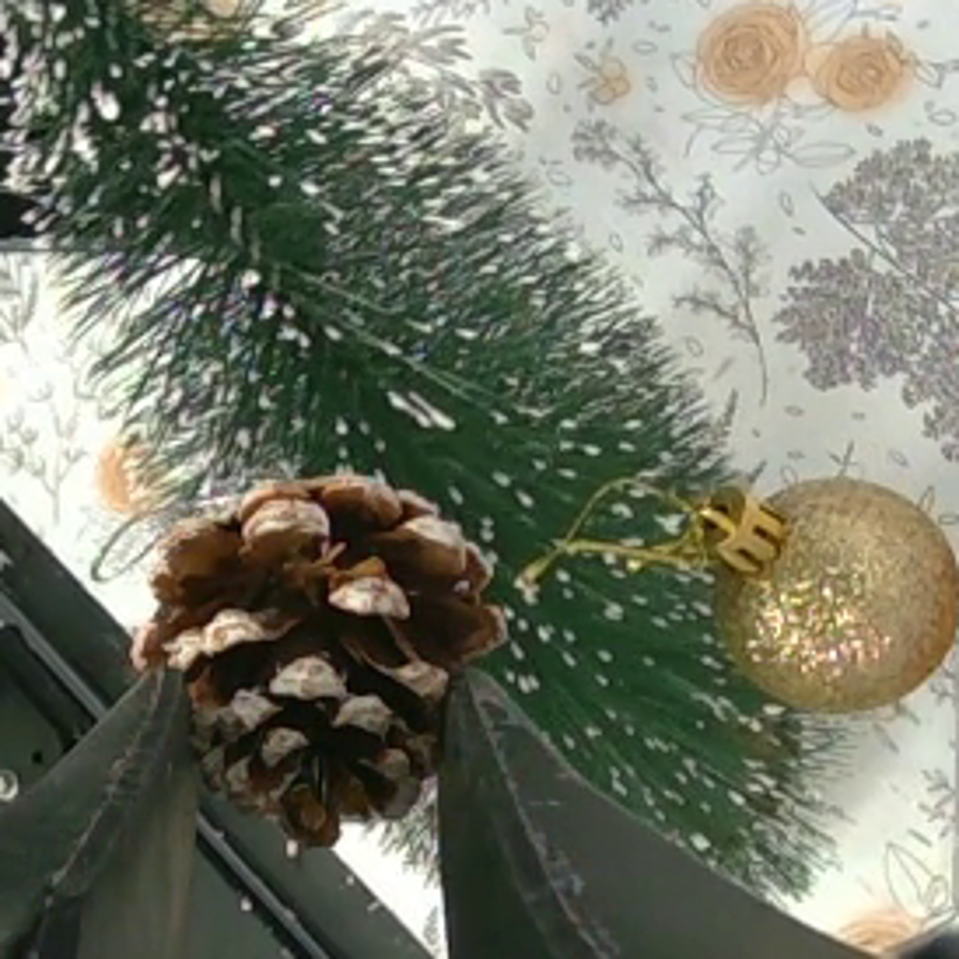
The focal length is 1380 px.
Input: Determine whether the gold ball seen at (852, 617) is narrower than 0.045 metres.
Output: Yep.
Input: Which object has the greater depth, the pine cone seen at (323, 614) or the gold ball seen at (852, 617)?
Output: The gold ball is deeper.
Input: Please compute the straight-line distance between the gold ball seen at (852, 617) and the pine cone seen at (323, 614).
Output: Straight line: 0.107 metres.
